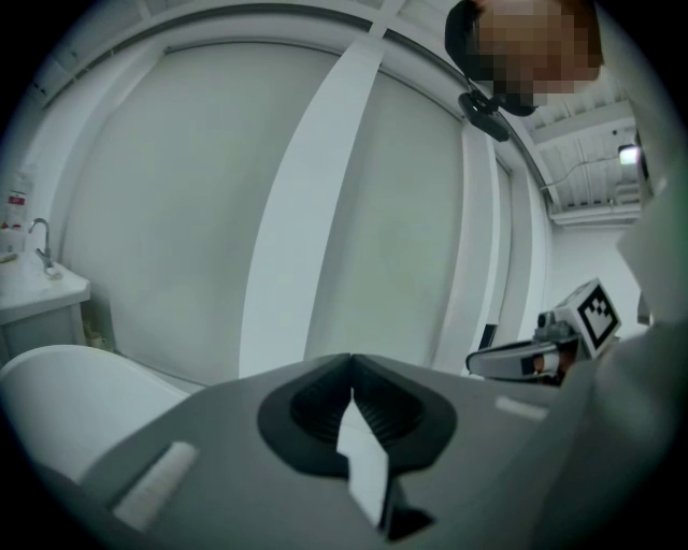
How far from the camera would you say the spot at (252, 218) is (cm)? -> 54.9
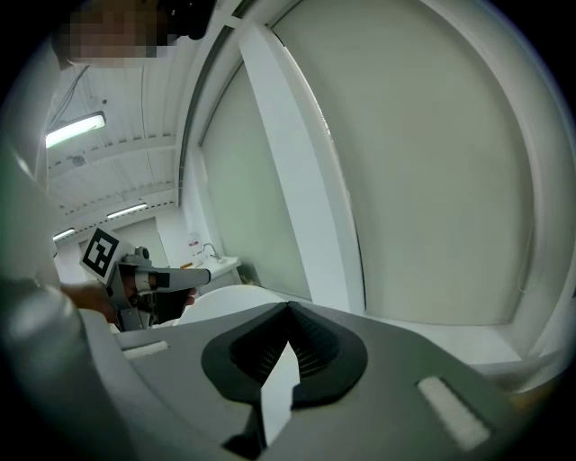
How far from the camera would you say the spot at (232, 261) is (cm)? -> 123.0
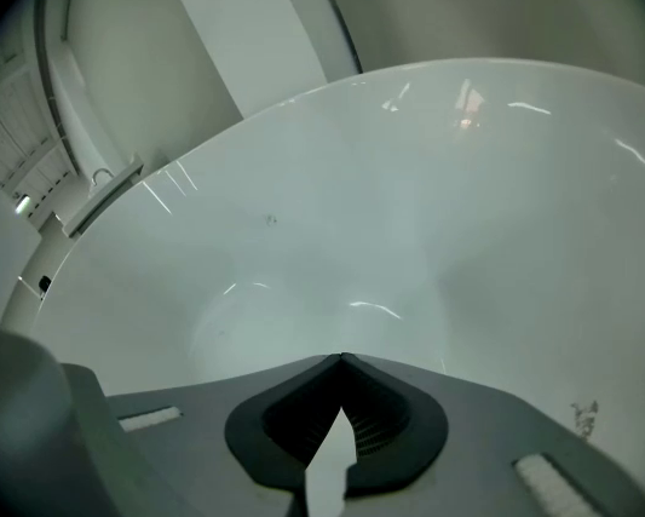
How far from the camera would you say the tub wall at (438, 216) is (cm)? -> 22.5
